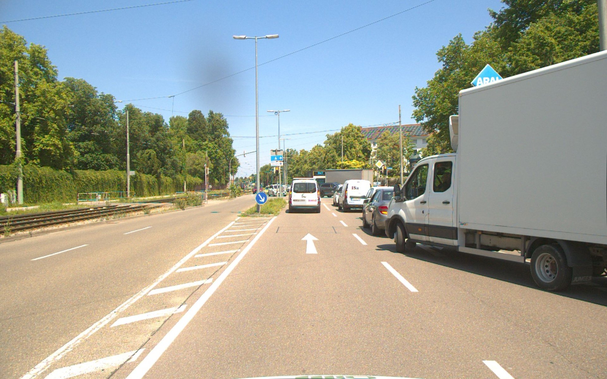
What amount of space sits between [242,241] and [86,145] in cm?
5577

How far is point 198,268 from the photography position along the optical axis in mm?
9353

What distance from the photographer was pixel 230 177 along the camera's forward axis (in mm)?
75955

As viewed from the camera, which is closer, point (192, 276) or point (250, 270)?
point (192, 276)

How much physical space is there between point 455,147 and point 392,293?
451 cm

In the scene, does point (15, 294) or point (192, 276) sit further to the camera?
point (192, 276)

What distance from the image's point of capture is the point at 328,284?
26.1 ft

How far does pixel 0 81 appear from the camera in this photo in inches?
1792

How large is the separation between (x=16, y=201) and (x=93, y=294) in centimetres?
3668

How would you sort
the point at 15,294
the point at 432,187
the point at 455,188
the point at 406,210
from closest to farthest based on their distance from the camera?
the point at 15,294 → the point at 455,188 → the point at 432,187 → the point at 406,210

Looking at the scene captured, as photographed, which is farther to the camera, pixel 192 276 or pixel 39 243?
pixel 39 243

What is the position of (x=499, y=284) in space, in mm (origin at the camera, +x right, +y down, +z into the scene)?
(3053, 1498, 8180)

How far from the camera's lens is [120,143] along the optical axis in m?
66.4

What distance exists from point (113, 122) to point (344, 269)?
60560mm

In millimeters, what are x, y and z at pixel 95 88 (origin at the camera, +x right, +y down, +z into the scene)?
(-27351, -11989, 65368)

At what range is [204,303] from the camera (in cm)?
647

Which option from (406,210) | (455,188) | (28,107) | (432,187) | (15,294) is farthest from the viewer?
(28,107)

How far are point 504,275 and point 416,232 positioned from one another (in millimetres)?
2592

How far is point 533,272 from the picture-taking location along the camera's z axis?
8393 mm

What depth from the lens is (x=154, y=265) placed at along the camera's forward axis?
9.71 m

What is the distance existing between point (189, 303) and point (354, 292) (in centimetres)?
232

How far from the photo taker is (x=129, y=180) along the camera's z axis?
65.2 metres

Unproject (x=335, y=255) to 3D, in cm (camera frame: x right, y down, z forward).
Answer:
(59, 144, 1129)
